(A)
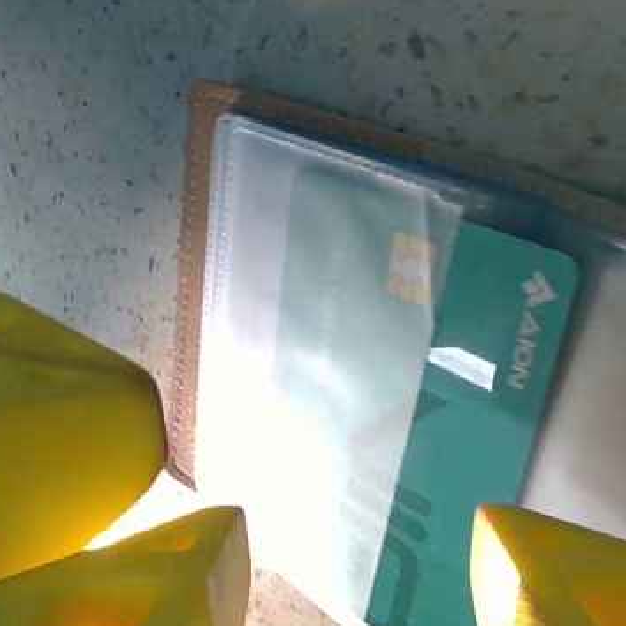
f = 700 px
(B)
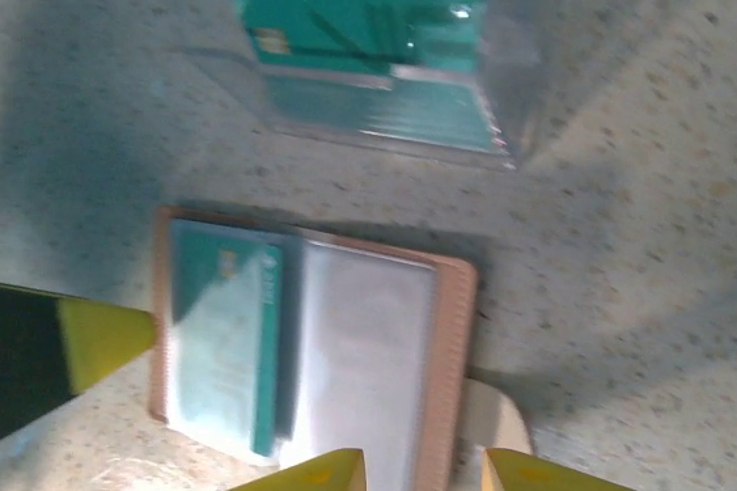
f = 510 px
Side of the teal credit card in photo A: right.
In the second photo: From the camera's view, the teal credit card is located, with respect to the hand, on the left.
